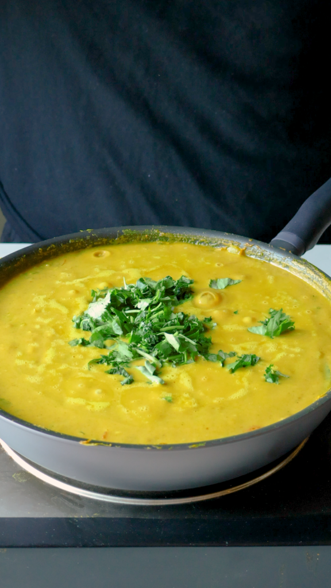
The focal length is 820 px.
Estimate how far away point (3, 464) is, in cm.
60.5
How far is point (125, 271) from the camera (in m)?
0.779
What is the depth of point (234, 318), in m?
0.695
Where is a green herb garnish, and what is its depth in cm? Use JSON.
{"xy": [145, 326], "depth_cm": 64.6}
